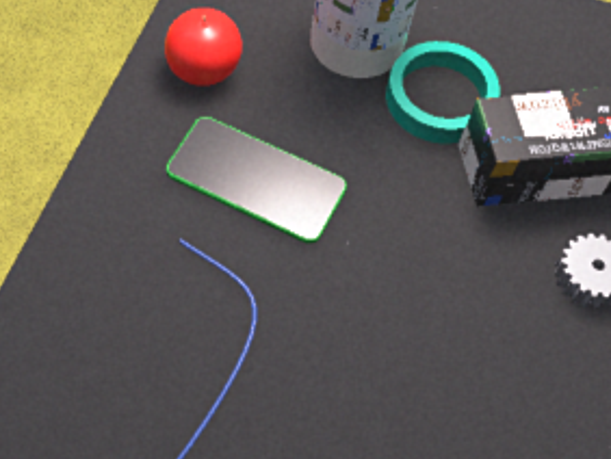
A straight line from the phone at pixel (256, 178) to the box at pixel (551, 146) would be 24 cm long.
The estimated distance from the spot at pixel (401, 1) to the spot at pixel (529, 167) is 17 cm.
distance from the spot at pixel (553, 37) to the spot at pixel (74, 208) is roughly 48 cm
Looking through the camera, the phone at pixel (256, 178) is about 94 cm away.
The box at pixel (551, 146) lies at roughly 91 cm from the camera.
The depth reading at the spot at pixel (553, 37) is 106 cm.
